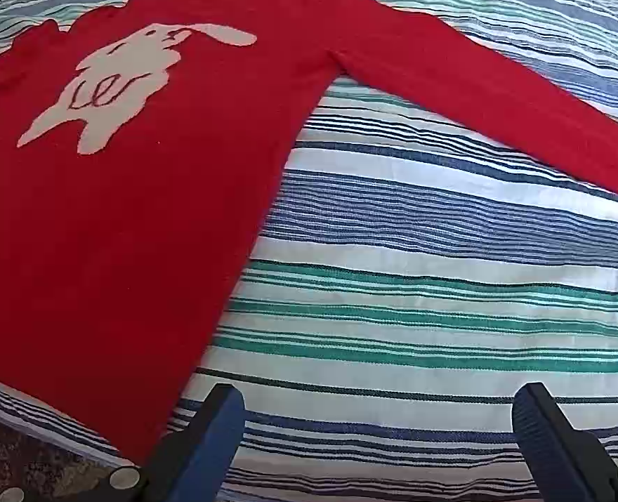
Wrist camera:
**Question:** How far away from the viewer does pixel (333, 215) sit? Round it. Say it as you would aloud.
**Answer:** Twenty-two centimetres

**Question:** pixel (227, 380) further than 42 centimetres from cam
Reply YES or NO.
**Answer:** NO

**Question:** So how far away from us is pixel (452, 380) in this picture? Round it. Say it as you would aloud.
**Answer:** Sixteen centimetres

